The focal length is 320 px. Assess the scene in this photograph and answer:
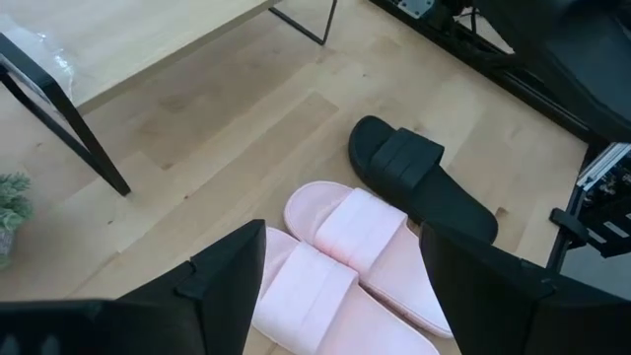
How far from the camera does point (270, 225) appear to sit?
39.5 centimetres

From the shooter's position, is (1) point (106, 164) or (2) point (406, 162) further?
(2) point (406, 162)

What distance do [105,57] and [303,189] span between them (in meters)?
0.239

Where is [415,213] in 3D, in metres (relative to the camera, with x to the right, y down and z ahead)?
(0.128, 0.044, 0.420)

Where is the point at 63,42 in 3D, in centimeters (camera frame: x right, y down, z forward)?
(-22.7, -12.2, 28.1)

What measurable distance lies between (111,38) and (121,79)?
0.051 m

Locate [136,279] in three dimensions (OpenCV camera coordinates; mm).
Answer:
(-194, 106, 338)

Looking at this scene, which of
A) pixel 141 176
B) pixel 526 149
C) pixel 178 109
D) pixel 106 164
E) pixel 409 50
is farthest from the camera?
pixel 409 50

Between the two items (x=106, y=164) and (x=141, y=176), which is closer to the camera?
(x=106, y=164)

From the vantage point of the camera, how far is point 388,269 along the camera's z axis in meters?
0.366

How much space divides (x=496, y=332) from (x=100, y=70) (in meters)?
0.335

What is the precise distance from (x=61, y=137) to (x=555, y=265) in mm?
676

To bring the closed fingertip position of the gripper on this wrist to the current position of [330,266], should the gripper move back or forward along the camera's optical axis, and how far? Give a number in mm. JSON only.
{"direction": "forward", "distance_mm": 216}

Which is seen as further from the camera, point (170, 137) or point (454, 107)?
point (454, 107)

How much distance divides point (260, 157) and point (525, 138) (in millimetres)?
461

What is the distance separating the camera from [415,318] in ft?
1.142

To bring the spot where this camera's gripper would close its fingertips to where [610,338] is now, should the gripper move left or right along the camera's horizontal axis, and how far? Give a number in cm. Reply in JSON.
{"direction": "right", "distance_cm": 3.2}

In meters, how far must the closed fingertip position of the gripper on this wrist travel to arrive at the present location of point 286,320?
0.222

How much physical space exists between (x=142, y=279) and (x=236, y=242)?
317 mm

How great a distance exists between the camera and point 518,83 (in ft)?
1.986

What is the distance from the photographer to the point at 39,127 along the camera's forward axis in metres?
0.396

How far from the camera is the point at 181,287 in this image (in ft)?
0.202

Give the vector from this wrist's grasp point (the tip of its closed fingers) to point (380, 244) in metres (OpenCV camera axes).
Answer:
(0.057, 0.050, 0.237)

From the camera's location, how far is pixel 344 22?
61.1 centimetres

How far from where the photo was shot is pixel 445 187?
1.437 ft

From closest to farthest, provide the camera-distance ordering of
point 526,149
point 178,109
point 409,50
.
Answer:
point 178,109 → point 526,149 → point 409,50

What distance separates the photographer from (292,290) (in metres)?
0.309
